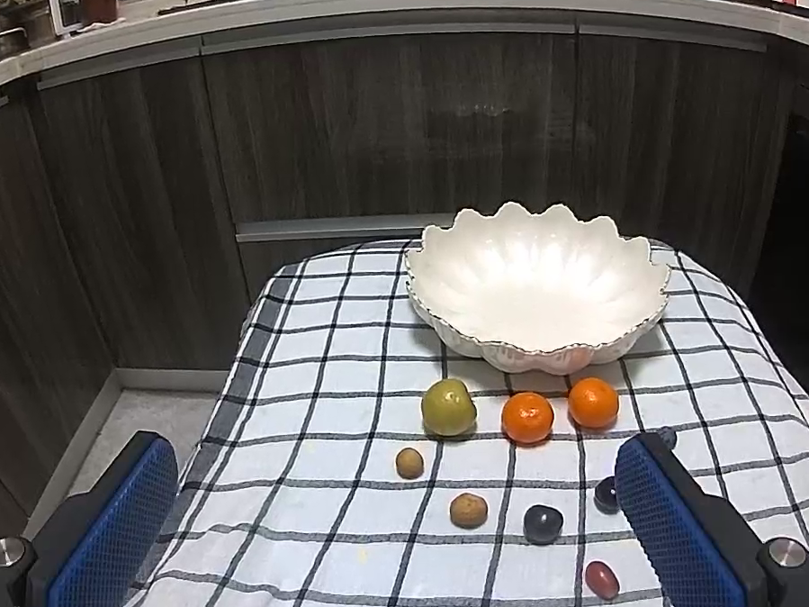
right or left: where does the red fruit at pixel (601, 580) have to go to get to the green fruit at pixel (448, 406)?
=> left
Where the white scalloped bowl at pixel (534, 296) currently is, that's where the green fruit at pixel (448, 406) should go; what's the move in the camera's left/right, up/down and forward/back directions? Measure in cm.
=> right: 11.7; up: 8.6; forward: 18.1
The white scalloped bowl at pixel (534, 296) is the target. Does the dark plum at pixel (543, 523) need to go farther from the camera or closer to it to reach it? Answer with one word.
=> farther
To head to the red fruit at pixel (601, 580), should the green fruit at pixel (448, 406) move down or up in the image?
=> down
